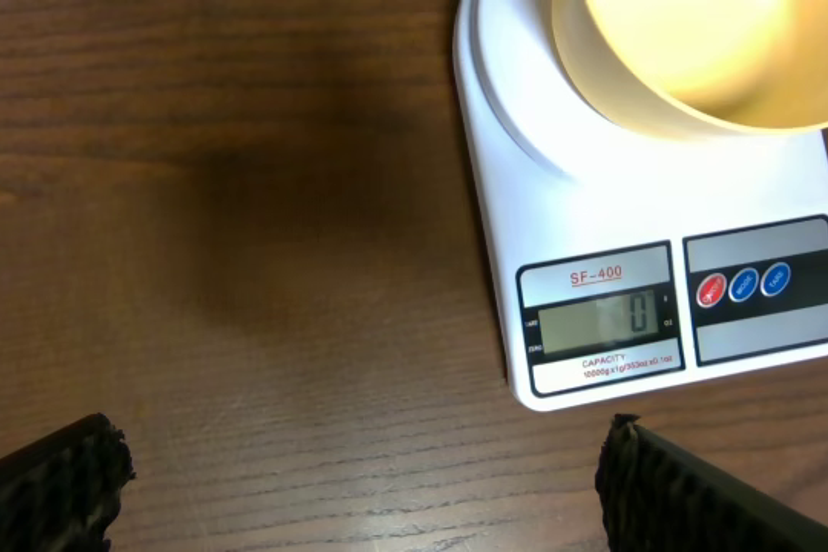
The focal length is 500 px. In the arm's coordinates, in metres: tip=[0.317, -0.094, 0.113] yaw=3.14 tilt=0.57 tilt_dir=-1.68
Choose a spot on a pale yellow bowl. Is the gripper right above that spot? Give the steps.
Pale yellow bowl: at (692, 68)
Going straight down, the gripper lands at: (345, 383)
Gap right in the picture ≈ 0.133 m
Gap up in the picture ≈ 0.125 m
Picture right, in the arm's axes = (cos(yaw), sin(yaw)) = (cos(3.14), sin(3.14)) = (-1.000, 0.002)
Picture up, in the arm's axes = (-sin(yaw), cos(yaw)) = (-0.002, -1.000)
Move = gap right × picture right + gap up × picture up = 0.133 × (-1.000, 0.002) + 0.125 × (-0.002, -1.000) = (-0.133, -0.125) m
Goal = tip + move = (0.317, -0.094) + (-0.133, -0.125) = (0.184, -0.219) m
Distance to move = √((-0.133)² + (-0.125)²) = 0.183 m
Lined up (within 0.02 m)? 0.183 ≥ 0.02, so no
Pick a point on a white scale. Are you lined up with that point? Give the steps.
White scale: at (664, 239)
Going straight down, the gripper lands at: (345, 383)
Gap right in the picture ≈ 0.131 m
Gap up in the picture ≈ 0.061 m
Picture right, in the arm's axes = (cos(yaw), sin(yaw)) = (cos(3.14), sin(3.14)) = (-1.000, 0.002)
Picture up, in the arm's axes = (-sin(yaw), cos(yaw)) = (-0.002, -1.000)
Move = gap right × picture right + gap up × picture up = 0.131 × (-1.000, 0.002) + 0.061 × (-0.002, -1.000) = (-0.131, -0.061) m
Goal = tip + move = (0.317, -0.094) + (-0.131, -0.061) = (0.186, -0.155) m
Distance to move = √((-0.131)² + (-0.061)²) = 0.145 m
Lined up (within 0.02 m)? 0.145 ≥ 0.02, so no
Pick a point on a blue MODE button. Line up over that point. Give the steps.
Blue MODE button: at (778, 275)
Going straight down, the gripper lands at: (345, 383)
Gap right in the picture ≈ 0.183 m
Gap up in the picture ≈ 0.047 m
Picture right, in the arm's axes = (cos(yaw), sin(yaw)) = (cos(3.14), sin(3.14)) = (-1.000, 0.002)
Picture up, in the arm's axes = (-sin(yaw), cos(yaw)) = (-0.002, -1.000)
Move = gap right × picture right + gap up × picture up = 0.183 × (-1.000, 0.002) + 0.047 × (-0.002, -1.000) = (-0.183, -0.047) m
Goal = tip + move = (0.317, -0.094) + (-0.183, -0.047) = (0.134, -0.141) m
Distance to move = √((-0.183)² + (-0.047)²) = 0.189 m
Lined up to begin with (within 0.02 m)? 0.189 ≥ 0.02, so no
